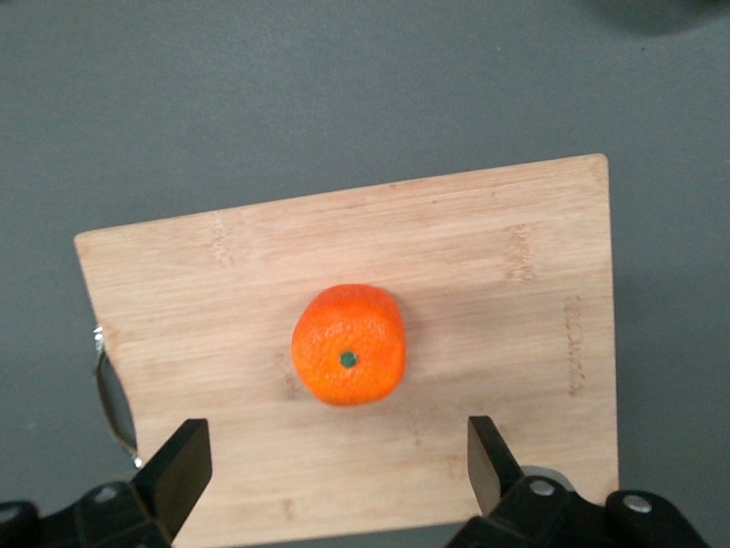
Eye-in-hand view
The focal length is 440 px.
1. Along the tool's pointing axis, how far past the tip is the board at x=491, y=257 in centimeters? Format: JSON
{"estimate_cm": 11.6}
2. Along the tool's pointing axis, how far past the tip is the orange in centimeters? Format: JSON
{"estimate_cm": 6.8}
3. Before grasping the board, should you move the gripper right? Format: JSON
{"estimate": true}
